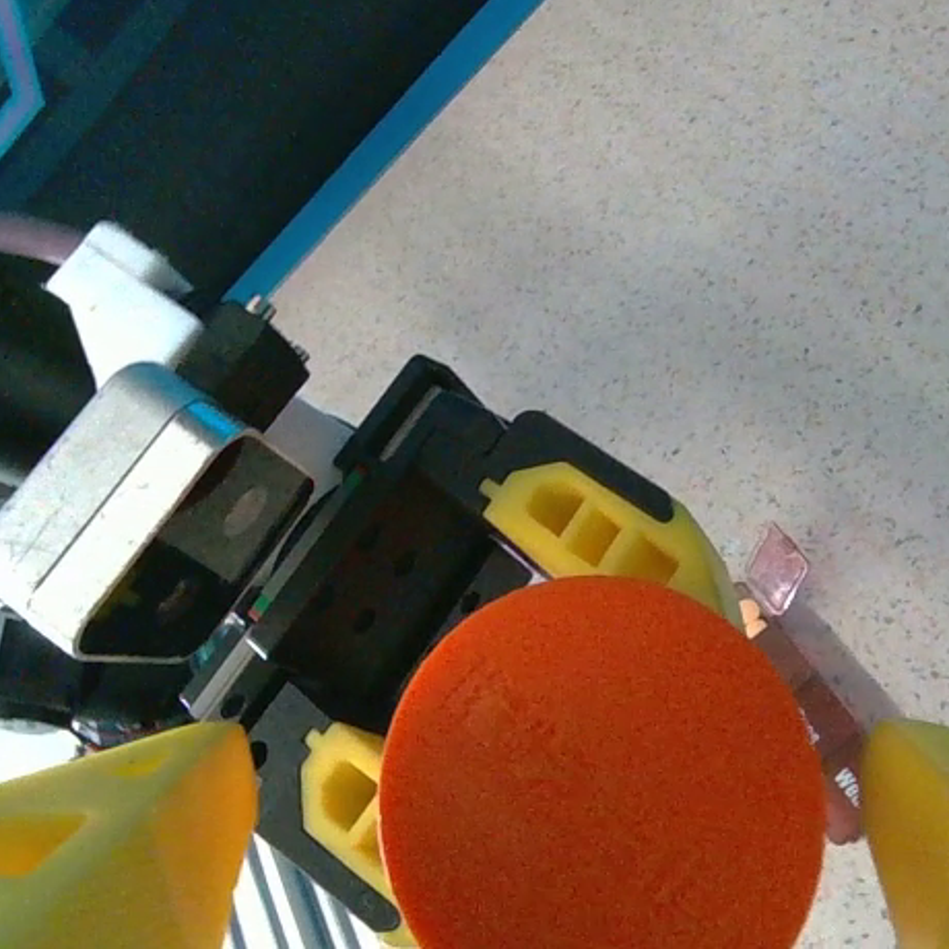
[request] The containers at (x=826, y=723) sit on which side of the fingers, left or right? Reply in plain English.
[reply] The containers at (x=826, y=723) lie to the gripper's right.
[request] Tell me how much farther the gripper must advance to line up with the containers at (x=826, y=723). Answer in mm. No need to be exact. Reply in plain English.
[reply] The fingertips would draw level with the containers at (x=826, y=723) after a forward move of 186 mm.
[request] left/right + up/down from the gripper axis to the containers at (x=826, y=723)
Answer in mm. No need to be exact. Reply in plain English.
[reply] The in-plane displacement from the gripper axis to the containers at (x=826, y=723) amounts to 116 mm to the right and 175 mm down.
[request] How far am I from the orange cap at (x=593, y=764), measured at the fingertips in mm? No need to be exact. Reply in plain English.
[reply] The gap from the gripper tips to the orange cap at (x=593, y=764) is around 10 mm.
